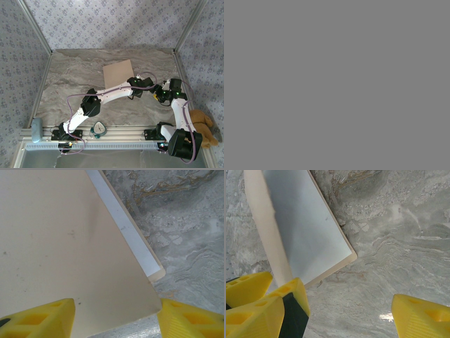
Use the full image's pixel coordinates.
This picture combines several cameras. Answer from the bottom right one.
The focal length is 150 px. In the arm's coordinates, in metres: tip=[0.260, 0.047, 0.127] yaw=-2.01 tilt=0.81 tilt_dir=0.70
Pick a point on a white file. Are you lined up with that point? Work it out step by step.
White file: pixel (304, 229)
Going straight down, the gripper lands at: (405, 264)
Offset right in the picture ≈ -0.189 m
Offset up in the picture ≈ 0.040 m
Picture right, in the arm's axes = (cos(yaw), sin(yaw)) = (cos(-2.01), sin(-2.01)) = (-0.425, -0.905)
Picture up, in the arm's axes = (-sin(yaw), cos(yaw)) = (0.905, -0.425)
Move = offset right × picture right + offset up × picture up = -0.189 × (-0.425, -0.905) + 0.040 × (0.905, -0.425) = (0.117, 0.154) m
Target = tip + move = (0.260, 0.047) + (0.117, 0.154) = (0.377, 0.201) m
Length of the move = √(0.117² + 0.154²) = 0.193 m
Lined up (within 0.02 m)? 0.193 ≥ 0.02, so no
